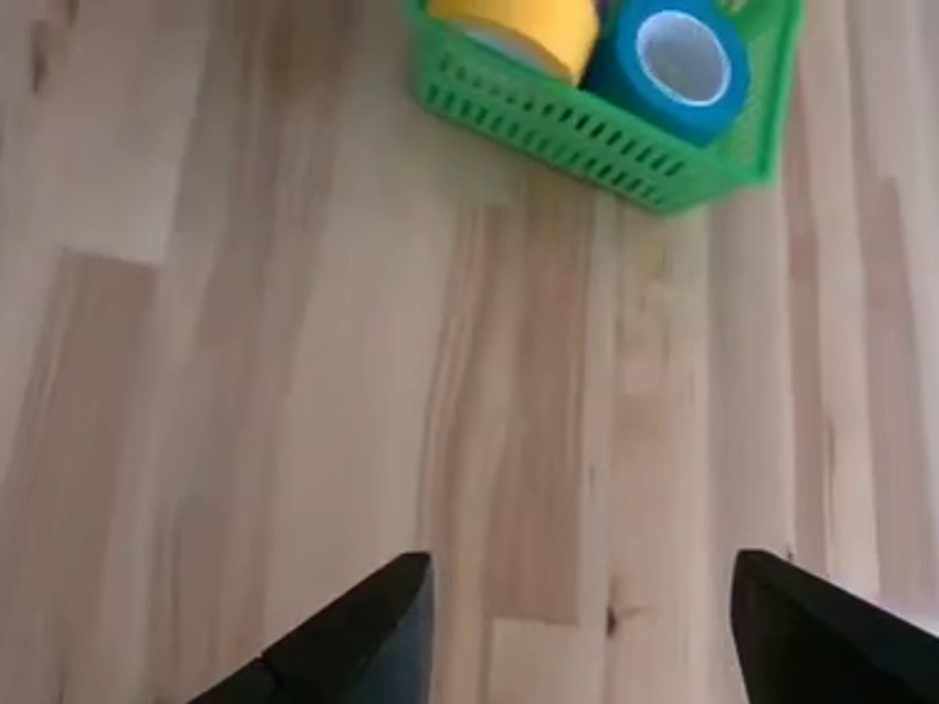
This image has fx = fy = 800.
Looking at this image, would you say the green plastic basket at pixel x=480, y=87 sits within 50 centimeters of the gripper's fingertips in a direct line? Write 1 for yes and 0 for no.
1

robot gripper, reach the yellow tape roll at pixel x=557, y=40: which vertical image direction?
up

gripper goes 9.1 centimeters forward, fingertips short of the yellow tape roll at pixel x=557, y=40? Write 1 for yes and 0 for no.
1

